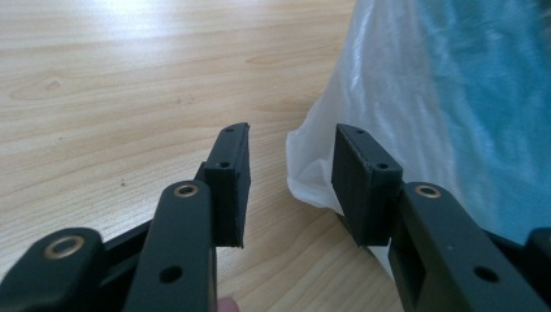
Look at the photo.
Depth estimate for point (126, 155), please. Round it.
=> About 19 cm
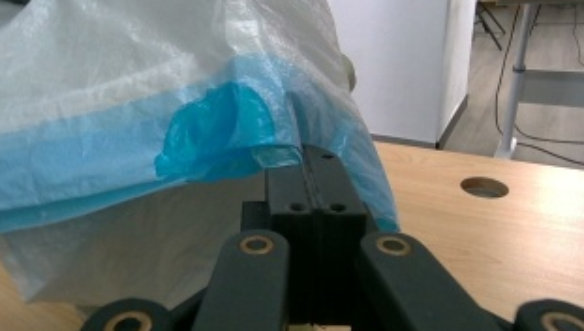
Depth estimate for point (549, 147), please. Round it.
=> About 193 cm
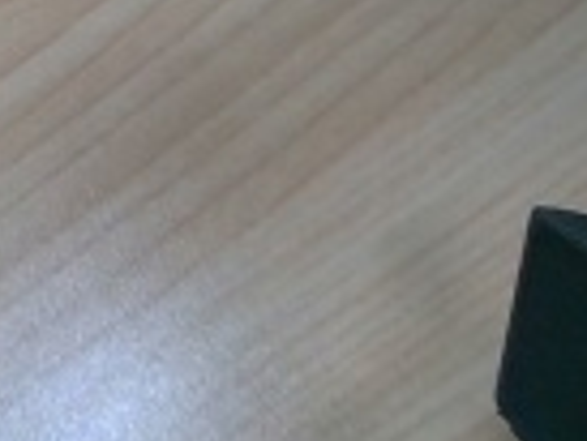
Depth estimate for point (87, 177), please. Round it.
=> About 13 cm
